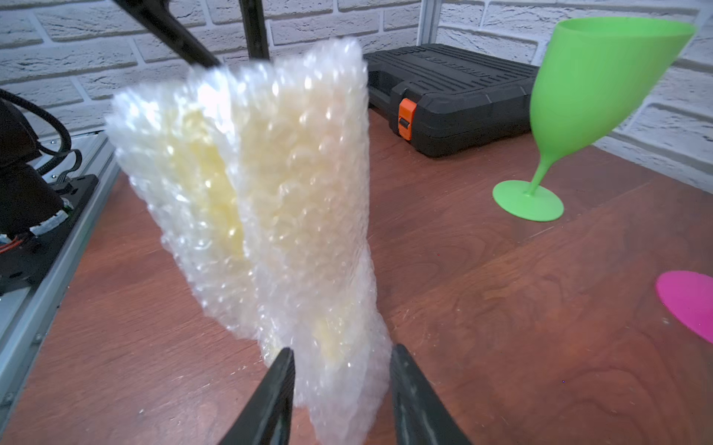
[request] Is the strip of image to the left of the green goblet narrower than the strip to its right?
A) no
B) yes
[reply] A)
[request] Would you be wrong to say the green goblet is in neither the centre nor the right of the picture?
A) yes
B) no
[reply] A)
